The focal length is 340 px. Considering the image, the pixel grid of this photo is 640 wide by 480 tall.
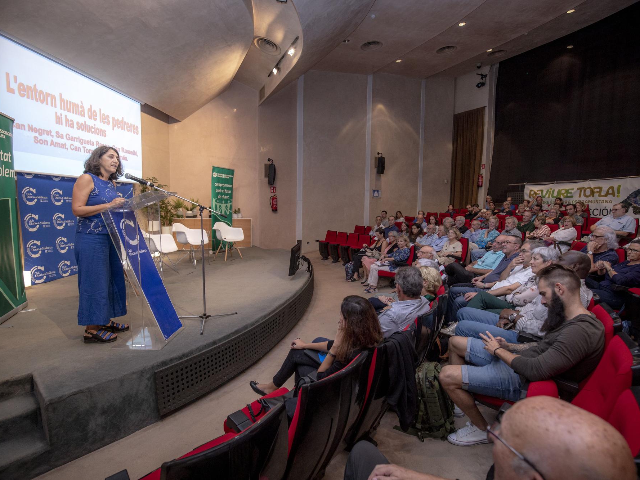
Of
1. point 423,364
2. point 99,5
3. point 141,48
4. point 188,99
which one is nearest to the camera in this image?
point 423,364

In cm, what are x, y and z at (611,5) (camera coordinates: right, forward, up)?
(626, 740, 504)

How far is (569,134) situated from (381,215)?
5173mm

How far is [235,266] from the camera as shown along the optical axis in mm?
5866

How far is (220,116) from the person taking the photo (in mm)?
8518

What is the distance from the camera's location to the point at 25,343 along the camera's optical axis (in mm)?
2361

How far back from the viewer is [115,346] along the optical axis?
2.34 meters

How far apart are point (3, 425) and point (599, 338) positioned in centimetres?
292

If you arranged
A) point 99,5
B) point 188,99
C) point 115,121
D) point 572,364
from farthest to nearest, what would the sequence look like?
point 188,99 > point 115,121 > point 99,5 > point 572,364

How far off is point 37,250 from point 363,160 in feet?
27.5

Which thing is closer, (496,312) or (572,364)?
(572,364)

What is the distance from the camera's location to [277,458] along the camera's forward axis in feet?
3.38

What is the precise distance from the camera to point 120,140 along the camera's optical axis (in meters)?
5.99

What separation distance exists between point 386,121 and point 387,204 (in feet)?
8.47

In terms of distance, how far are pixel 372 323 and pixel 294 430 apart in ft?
2.45

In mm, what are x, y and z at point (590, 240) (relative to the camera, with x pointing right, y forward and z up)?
(2914, 3708, 0)

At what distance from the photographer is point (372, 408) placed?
165 centimetres

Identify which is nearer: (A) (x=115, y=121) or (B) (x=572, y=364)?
(B) (x=572, y=364)

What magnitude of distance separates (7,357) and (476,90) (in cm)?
1261

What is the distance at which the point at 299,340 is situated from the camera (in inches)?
86.3

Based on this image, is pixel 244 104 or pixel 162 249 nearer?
pixel 162 249

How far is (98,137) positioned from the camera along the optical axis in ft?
17.6

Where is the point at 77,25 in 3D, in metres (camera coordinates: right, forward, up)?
(-2.86, 3.99, 2.53)
